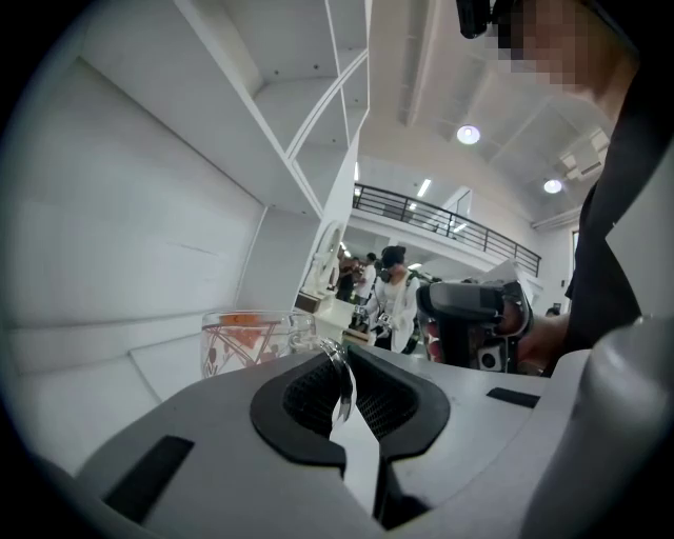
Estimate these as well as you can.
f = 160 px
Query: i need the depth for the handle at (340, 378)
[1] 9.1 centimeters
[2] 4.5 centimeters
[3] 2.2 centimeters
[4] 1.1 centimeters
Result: 1
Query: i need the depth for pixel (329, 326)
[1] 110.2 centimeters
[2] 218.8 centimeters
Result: 1
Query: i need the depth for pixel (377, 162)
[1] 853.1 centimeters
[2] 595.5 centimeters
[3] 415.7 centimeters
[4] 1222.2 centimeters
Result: 3
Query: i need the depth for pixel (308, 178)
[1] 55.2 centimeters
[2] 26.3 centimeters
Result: 1
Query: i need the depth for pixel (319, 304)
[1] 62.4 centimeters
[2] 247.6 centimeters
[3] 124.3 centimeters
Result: 3
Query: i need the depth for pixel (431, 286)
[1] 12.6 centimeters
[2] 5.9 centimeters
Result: 1
